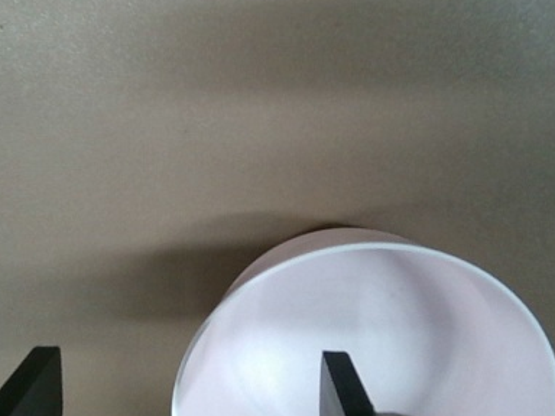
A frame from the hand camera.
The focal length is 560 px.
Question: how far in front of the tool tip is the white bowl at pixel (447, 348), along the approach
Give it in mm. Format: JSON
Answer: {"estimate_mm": 38}

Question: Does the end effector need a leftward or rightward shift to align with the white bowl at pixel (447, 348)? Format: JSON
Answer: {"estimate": "right"}

